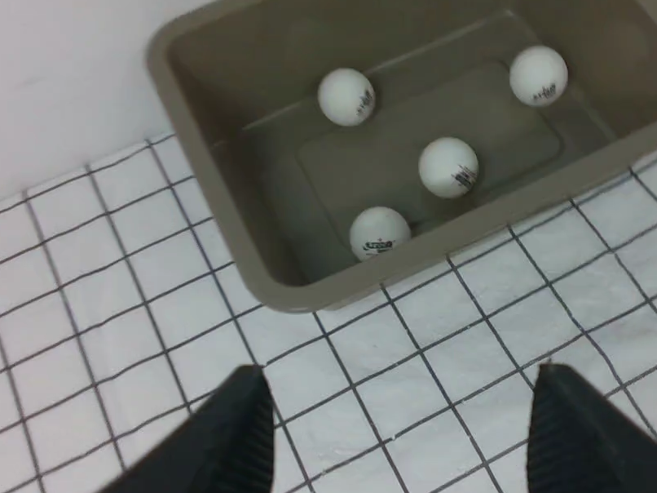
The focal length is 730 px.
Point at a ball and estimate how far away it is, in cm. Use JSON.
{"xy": [539, 73], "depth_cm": 54.0}
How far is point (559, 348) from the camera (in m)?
0.48
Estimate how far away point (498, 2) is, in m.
0.58
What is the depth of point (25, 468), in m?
0.45
